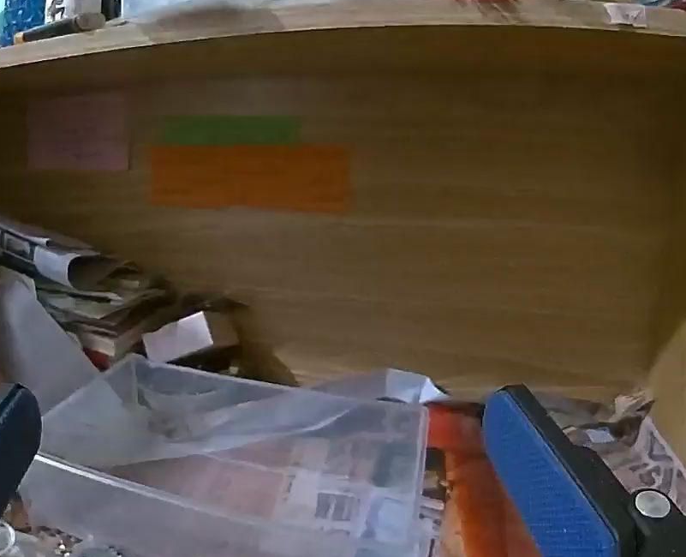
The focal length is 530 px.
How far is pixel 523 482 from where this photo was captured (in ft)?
0.314

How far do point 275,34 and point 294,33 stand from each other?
1.1 cm

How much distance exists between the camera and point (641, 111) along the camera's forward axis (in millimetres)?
415

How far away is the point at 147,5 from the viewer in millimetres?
247

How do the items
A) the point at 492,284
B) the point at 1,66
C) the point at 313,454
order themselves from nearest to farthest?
the point at 1,66 < the point at 313,454 < the point at 492,284

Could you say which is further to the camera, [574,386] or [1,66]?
[574,386]

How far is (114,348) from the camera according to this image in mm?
461

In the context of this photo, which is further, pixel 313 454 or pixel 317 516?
pixel 313 454

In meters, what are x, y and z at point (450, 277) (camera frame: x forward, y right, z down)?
(0.495, 0.102, -0.001)

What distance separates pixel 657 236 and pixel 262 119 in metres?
0.400

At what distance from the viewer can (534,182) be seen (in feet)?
1.496

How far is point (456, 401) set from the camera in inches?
20.28

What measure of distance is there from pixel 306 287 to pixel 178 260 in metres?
0.141

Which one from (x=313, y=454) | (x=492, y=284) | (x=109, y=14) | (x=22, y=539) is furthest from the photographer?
(x=492, y=284)

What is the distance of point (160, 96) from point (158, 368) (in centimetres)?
27.5

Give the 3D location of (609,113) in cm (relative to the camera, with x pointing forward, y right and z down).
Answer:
(42.2, 24.8, -14.3)

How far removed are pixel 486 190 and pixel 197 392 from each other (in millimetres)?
313

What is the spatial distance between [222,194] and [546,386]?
38.3cm

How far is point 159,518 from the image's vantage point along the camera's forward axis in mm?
274

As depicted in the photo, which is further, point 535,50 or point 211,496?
point 211,496

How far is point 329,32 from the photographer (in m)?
0.263

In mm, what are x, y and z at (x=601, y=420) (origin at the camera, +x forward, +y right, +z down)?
(479, 266, 144)

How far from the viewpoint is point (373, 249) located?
1.647ft
